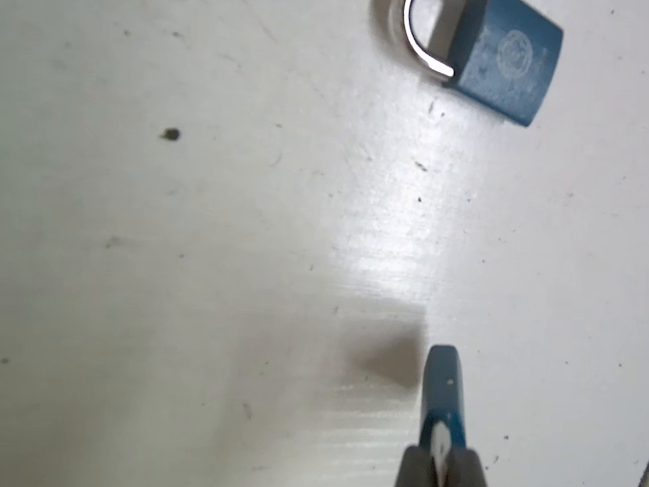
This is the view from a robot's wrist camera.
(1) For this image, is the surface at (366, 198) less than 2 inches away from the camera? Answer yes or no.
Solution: no
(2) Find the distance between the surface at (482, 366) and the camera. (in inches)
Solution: approximately 5.4 inches
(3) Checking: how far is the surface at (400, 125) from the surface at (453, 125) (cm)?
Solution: approximately 1.4 centimeters
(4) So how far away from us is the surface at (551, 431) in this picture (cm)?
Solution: approximately 15.6 centimeters
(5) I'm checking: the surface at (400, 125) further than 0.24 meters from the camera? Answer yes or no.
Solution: no
